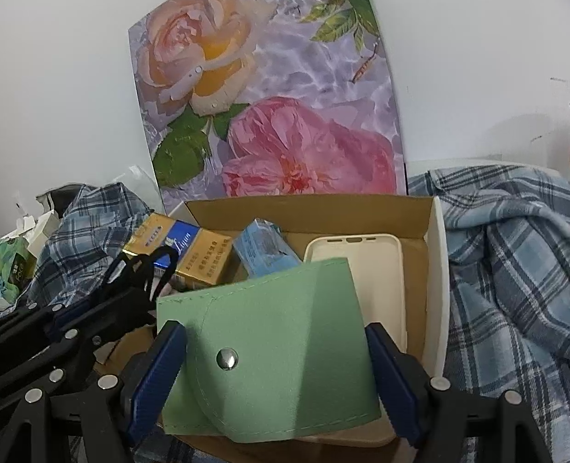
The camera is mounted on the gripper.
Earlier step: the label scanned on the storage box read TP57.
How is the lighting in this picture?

Soft and fairly even

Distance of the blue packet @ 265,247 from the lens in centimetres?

18.9cm

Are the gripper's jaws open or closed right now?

Closed on the green item

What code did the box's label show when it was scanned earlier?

TP57

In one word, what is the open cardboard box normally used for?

Storage

